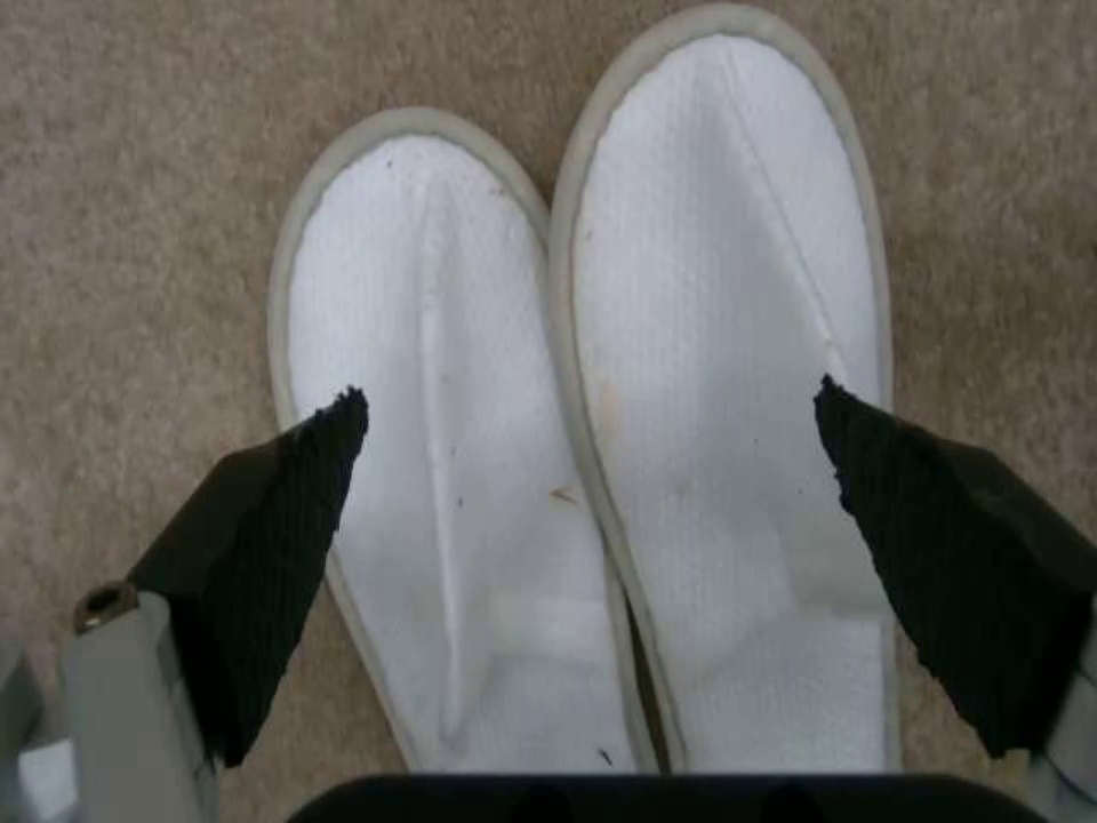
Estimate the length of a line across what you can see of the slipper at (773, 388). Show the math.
Physical size ≈ 11.1 cm
Opposite edges: (565, 399), (890, 383)
Size in pixels = sqrt((890 - 565)^2 + (399 - 383)^2) = 325 px
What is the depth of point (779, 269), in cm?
14.8
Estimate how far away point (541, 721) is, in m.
0.205
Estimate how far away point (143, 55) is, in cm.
19.0
